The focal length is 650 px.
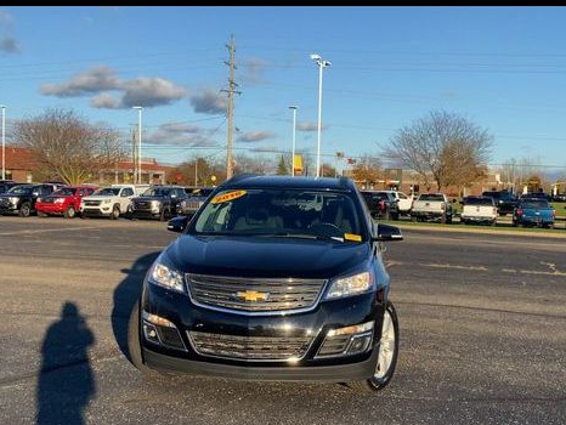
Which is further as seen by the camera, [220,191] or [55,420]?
[220,191]

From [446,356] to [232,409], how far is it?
258 centimetres

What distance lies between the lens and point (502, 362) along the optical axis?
6.13 m

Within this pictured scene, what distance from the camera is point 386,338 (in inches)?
207

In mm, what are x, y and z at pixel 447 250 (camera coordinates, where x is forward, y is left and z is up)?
(18234, -4662, -1084)

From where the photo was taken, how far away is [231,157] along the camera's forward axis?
4449cm

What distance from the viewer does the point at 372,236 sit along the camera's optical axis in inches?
229

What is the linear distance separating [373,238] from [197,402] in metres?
2.14

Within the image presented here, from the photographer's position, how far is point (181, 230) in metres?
6.27

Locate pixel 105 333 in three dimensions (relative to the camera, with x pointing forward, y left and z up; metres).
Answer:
(6.92, 1.90, -1.29)

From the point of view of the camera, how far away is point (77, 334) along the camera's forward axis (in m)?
6.89

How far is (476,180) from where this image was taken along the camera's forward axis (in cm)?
6061

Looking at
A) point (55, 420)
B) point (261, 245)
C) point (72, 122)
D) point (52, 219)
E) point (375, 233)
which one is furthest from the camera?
point (72, 122)

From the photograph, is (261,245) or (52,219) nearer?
(261,245)

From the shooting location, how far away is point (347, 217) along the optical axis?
594 cm

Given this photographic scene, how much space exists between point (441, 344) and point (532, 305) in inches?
128

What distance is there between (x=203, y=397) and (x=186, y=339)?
0.61 meters

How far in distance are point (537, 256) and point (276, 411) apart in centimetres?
1425

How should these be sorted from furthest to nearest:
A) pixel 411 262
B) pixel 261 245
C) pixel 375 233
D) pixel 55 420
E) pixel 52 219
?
1. pixel 52 219
2. pixel 411 262
3. pixel 375 233
4. pixel 261 245
5. pixel 55 420

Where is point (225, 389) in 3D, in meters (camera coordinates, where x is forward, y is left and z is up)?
(5.07, 0.45, -1.39)

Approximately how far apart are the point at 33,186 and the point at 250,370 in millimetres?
34145

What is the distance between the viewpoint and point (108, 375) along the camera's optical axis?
211 inches

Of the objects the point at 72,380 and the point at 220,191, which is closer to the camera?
the point at 72,380
